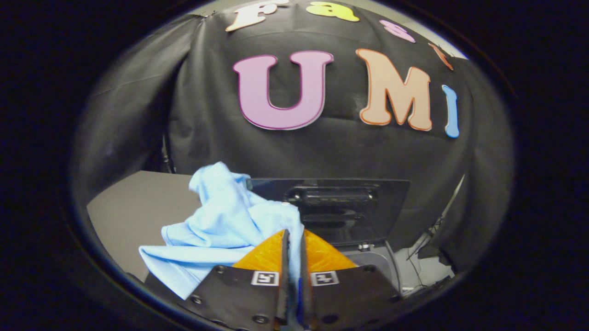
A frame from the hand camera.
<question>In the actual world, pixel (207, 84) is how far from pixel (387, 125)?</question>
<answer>64.5 cm</answer>
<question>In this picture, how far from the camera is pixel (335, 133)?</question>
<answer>43.5 cm</answer>
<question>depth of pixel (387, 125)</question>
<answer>40.0 cm</answer>
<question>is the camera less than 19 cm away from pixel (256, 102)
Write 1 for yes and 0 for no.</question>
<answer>0</answer>
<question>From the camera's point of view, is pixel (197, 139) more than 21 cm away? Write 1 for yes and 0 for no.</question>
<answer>1</answer>
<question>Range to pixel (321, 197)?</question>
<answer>28.3 cm</answer>
